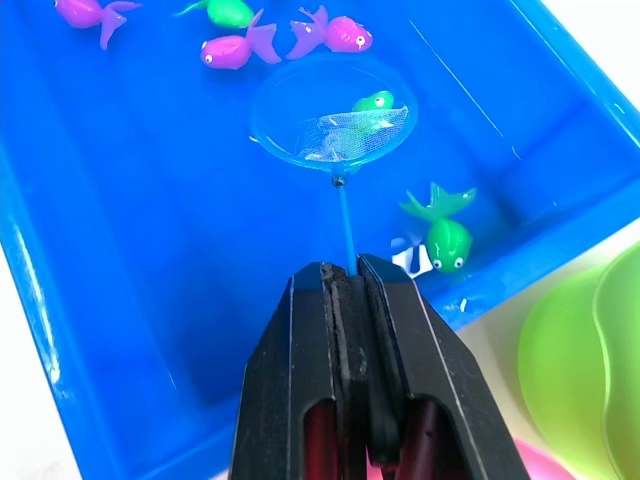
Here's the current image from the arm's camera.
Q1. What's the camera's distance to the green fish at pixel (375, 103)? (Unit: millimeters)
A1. 169

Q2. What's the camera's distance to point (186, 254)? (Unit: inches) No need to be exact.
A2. 7

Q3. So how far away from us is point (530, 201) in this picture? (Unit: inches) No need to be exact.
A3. 7

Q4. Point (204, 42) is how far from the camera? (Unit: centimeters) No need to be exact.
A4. 20

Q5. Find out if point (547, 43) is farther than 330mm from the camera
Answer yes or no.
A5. No

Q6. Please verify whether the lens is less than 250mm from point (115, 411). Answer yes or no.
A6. Yes

